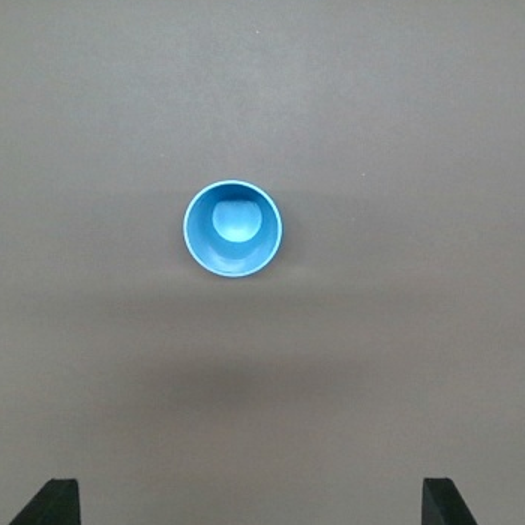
Project the fingertip-to-blue cup at (x=233, y=221) vector onto the approach axis: how long is it?
Options: 276 millimeters | 405 millimeters | 188 millimeters
-> 405 millimeters
How far above or below the gripper's pointing line is the blue cup at (x=233, y=221) in the wrist camera image?
Options: 76 millimeters up | 76 millimeters down
-> 76 millimeters up
To get my fingers lined up with the blue cup at (x=233, y=221), which way and how far do I move sideways?
Options: 45 millimeters to the left | 45 millimeters to the right
-> 45 millimeters to the left
